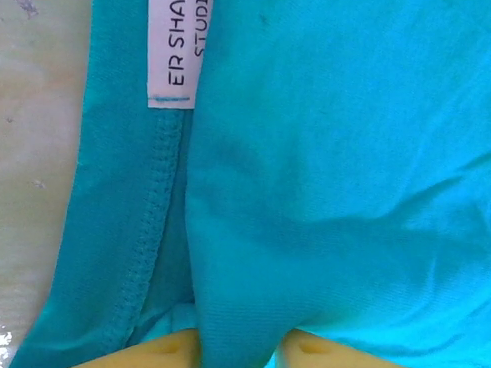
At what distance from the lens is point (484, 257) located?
0.405ft

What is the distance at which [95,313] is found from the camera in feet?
0.304

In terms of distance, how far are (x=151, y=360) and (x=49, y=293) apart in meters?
0.037

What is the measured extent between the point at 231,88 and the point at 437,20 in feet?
0.190

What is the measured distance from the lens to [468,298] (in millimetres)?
121

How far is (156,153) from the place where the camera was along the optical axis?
0.307 feet

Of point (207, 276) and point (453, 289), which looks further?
point (453, 289)

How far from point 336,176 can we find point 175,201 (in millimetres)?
42

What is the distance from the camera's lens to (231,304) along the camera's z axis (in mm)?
87

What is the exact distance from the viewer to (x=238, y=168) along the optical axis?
9.5 cm

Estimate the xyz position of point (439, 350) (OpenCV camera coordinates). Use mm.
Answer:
(62, 54, 125)

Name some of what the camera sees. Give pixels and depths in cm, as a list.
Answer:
- white label (183, 31): 9.1 cm

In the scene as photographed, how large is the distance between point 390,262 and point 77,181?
0.281ft

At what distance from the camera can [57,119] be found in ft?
0.288

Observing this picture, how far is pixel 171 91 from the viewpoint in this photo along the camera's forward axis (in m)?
0.092

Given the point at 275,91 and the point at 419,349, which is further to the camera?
the point at 419,349

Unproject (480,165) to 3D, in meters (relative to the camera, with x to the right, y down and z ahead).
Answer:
(0.071, -0.006, 0.121)
